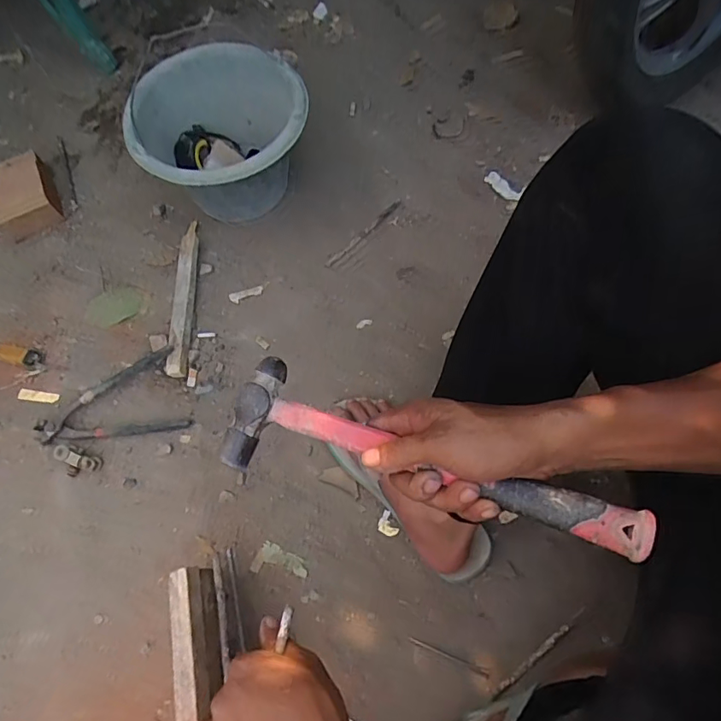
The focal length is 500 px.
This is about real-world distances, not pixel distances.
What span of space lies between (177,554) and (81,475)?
172 millimetres

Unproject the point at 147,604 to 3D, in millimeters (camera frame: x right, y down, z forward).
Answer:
(-267, 305, 621)

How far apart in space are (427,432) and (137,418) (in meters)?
0.515

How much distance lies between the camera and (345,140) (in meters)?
0.844

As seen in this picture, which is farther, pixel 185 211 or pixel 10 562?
pixel 185 211

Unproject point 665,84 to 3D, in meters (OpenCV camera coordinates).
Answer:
(0.517, -0.470, 0.868)

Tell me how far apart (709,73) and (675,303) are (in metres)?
0.766

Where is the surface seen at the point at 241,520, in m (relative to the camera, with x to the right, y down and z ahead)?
(-0.157, 0.211, 0.657)

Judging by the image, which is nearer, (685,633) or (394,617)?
(685,633)

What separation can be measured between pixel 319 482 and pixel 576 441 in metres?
0.409

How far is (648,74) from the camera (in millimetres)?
826

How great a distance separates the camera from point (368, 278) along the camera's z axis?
778 millimetres

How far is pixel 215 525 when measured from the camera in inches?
25.79

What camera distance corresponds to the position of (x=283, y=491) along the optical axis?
0.670 m

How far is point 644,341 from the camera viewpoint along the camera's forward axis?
467mm

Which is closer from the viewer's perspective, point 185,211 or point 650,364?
point 650,364

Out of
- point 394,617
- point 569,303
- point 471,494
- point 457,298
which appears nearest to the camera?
point 471,494

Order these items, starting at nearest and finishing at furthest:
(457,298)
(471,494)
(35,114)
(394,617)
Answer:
(471,494)
(394,617)
(457,298)
(35,114)

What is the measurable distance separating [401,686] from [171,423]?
0.438 meters

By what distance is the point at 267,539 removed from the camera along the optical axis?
2.124 feet

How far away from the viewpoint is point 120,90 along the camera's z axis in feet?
2.875

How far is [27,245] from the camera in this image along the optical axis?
2.594 feet

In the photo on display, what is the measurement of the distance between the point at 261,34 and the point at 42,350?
699mm
